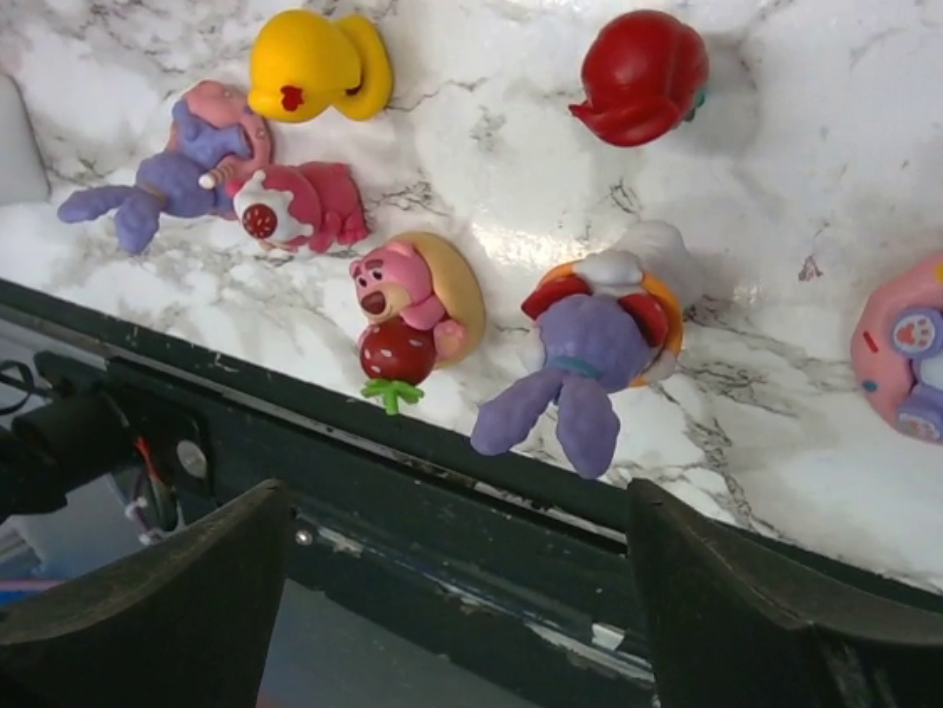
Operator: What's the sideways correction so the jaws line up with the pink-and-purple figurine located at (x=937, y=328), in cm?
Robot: right: 13.1 cm
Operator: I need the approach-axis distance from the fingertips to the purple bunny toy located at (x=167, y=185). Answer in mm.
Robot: 183 mm
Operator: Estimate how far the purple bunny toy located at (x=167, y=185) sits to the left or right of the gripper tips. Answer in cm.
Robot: left: 13.3 cm
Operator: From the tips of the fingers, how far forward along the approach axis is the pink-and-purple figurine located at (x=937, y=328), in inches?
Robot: 2.0 in
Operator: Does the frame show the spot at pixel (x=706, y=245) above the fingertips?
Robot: yes
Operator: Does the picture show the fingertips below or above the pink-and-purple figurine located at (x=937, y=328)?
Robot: below
